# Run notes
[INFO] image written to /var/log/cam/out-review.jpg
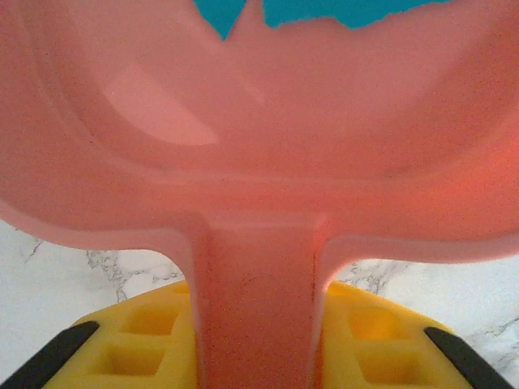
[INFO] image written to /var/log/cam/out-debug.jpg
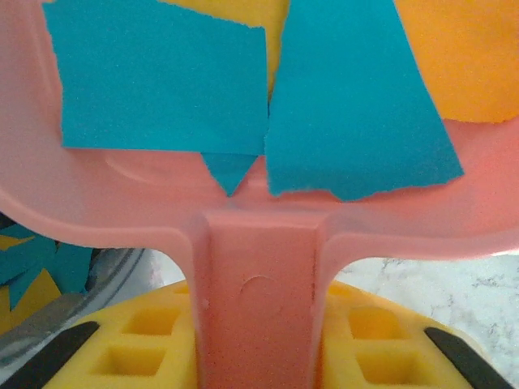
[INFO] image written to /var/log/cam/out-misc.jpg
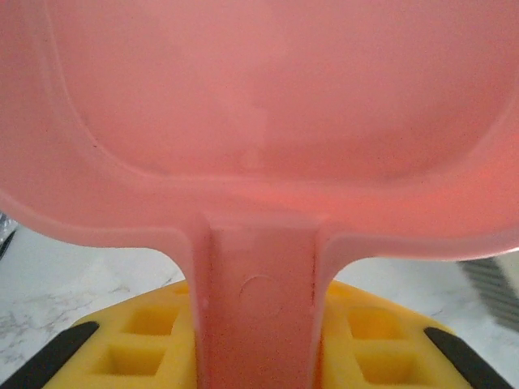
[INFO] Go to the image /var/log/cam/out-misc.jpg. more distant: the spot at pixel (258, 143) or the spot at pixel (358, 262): The spot at pixel (358, 262).
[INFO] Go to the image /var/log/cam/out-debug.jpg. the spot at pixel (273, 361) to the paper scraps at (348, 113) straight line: 6.1 centimeters.
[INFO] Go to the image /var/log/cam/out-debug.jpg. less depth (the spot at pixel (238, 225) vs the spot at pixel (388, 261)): The spot at pixel (238, 225).
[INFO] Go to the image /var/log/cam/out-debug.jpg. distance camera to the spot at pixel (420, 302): 51.4 centimeters.
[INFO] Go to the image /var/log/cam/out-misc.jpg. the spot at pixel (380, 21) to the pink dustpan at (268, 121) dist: 4.1 centimeters.
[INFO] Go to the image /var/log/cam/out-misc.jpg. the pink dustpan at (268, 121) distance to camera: 9.7 centimeters.
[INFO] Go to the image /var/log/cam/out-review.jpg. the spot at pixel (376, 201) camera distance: 8.1 centimeters.
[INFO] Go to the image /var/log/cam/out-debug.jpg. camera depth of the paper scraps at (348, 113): 7.7 centimeters.
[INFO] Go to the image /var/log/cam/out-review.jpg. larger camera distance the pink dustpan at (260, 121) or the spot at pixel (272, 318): The pink dustpan at (260, 121).
